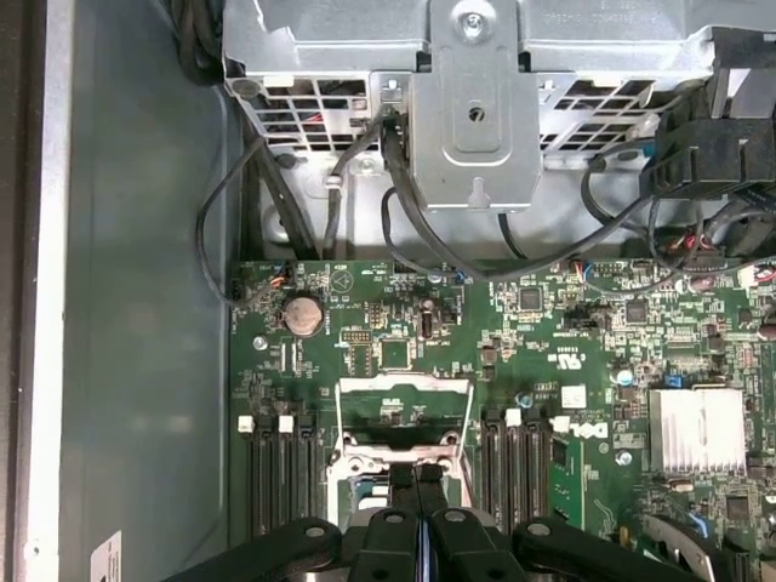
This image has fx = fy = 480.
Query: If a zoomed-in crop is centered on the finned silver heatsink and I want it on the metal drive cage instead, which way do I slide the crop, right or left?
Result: left
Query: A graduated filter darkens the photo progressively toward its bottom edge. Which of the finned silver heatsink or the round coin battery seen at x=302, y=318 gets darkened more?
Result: the finned silver heatsink
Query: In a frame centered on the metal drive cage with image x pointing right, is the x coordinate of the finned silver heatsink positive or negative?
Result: positive
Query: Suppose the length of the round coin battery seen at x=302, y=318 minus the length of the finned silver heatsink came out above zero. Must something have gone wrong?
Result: yes
